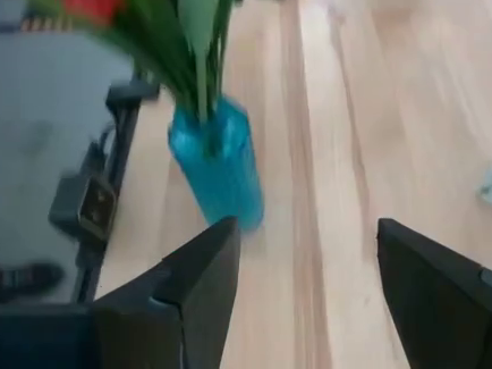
[INFO] left or right from the gripper to the blue textured vase at <212, 149>: left
[INFO] the blue textured vase at <212, 149> ahead of fingertips along the gripper's axis: 12.0cm
